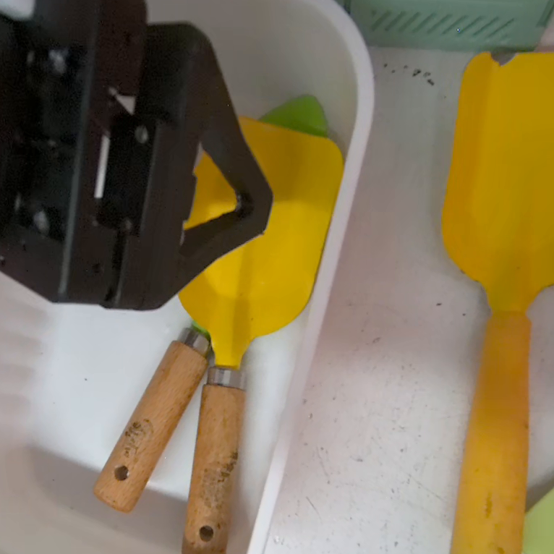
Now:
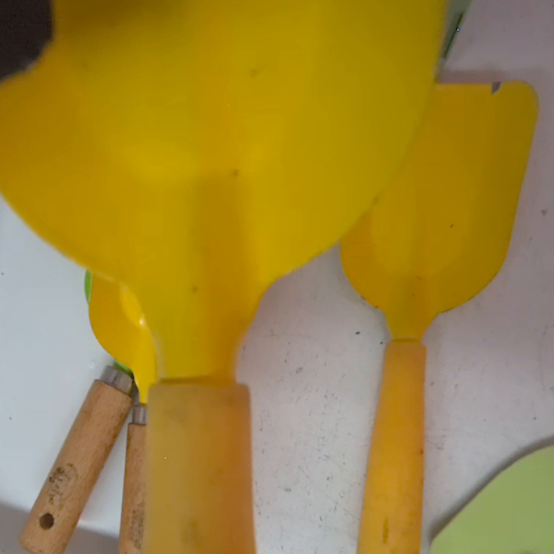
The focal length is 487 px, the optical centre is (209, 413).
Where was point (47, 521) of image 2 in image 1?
[121, 474]
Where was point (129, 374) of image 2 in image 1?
[206, 336]
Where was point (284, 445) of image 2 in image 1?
[358, 415]
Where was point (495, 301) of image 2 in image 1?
out of view
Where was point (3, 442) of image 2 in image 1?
[78, 402]
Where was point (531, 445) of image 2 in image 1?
out of view
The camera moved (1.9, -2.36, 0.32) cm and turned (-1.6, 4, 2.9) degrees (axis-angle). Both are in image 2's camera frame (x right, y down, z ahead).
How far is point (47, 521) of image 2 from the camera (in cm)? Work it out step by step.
Match in image 1: (121, 474)
Lens distortion: small, but non-square pixels can throw off triangulation
Estimated depth ≈ 23.1 cm
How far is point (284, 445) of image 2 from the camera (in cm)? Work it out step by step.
Match in image 1: (358, 415)
Lens distortion: small
With the camera's turn undone = (358, 415) rotated by (1.6, -4, -2.9) degrees = (321, 395)
Disparity in y = 395 - 445 = -50 px
Pixels from centre = 395 - 413 = -18 px
Depth = (focal length × move down - pixels from centre × move ahead) / disparity = (487 × (-2.36) - (-18) × 0.32) / (-50) = (-1149.32 - (-5.76)) / (-50) = -1143.56 / (-50) = 22.9 cm
